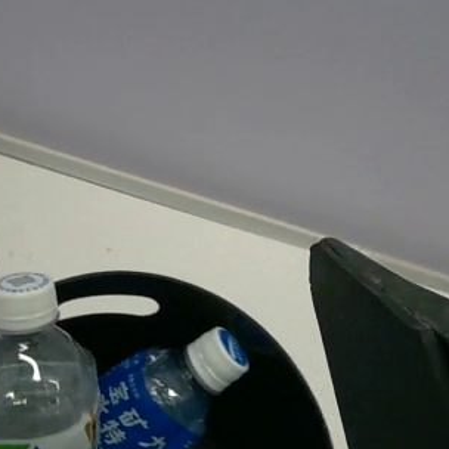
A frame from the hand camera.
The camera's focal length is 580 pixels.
### Which way does the bottle near 25,429 slide in the picture if it's pulled away from the white cap near 219,362, left or right?
left

### Rotate the picture 270 degrees clockwise. Does the white cap near 219,362 end up below or above the bottle near 25,429?
above

